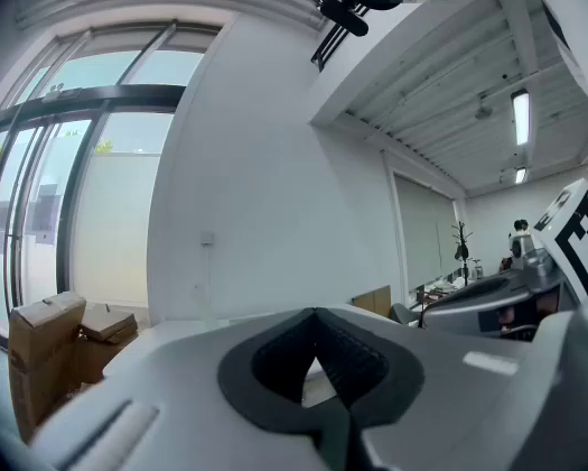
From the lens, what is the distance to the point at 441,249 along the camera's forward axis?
2701 millimetres

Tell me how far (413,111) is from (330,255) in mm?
1999

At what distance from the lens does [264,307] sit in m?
1.09

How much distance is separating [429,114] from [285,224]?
7.373 ft

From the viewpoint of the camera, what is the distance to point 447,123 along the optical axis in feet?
4.78

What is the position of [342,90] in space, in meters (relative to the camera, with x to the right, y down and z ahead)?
(0.384, -1.262, 1.136)

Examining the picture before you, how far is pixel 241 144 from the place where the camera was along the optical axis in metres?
1.18

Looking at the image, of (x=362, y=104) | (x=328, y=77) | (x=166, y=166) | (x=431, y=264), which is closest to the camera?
(x=166, y=166)

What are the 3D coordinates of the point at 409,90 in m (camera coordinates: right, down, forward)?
(1.166, -1.533, 1.164)

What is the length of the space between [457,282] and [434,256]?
4.767 feet

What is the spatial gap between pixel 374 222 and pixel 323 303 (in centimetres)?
99.8

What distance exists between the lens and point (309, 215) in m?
1.33

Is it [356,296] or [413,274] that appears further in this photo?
[413,274]

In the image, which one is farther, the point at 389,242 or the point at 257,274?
the point at 389,242

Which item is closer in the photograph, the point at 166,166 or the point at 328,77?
the point at 166,166

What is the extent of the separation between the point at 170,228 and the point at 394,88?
2.32 m

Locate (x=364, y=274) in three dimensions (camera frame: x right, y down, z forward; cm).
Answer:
(65.6, 37.2, 148.1)

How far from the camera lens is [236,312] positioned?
3.354ft

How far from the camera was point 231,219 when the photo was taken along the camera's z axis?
109.4 cm

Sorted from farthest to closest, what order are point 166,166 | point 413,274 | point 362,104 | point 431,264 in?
point 431,264 > point 413,274 > point 362,104 > point 166,166

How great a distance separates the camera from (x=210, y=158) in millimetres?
1082

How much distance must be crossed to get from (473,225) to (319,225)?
510.1 cm

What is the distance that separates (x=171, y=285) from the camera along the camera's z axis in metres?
0.90
